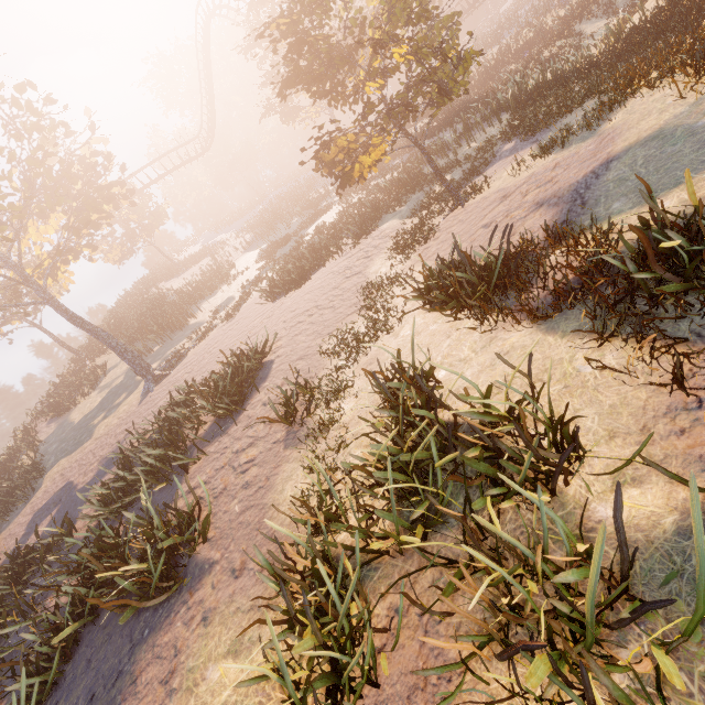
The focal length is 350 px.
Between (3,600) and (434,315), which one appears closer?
(434,315)

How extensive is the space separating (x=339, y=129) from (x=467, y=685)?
11.8 meters

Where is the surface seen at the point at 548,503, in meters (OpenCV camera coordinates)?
(1.93, 1.49, 3.48)

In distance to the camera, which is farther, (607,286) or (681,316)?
(607,286)

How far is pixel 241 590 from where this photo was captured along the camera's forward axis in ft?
17.1

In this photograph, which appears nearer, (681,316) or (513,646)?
(513,646)

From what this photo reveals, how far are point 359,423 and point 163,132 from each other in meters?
77.5

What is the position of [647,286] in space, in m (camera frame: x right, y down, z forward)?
(3.48, -0.77, 4.16)

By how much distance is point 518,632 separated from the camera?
293 centimetres

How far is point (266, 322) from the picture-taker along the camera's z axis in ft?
50.5

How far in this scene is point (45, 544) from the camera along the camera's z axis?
11.5 metres

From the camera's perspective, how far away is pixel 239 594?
5203 millimetres

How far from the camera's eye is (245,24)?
26266mm

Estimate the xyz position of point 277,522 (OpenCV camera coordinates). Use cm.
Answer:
(-128, 288, 597)

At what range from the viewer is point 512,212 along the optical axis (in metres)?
8.91

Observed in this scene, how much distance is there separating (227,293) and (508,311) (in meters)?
24.0

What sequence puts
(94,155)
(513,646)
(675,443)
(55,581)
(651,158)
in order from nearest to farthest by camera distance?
(513,646) < (675,443) < (651,158) < (55,581) < (94,155)

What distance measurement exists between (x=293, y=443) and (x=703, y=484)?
249 inches

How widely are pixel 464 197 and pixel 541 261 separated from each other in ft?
21.8

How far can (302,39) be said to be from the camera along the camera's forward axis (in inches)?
362

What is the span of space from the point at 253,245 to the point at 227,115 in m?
40.6

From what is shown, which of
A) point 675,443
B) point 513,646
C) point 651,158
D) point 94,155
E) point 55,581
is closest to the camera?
point 513,646

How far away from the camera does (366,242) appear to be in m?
15.7
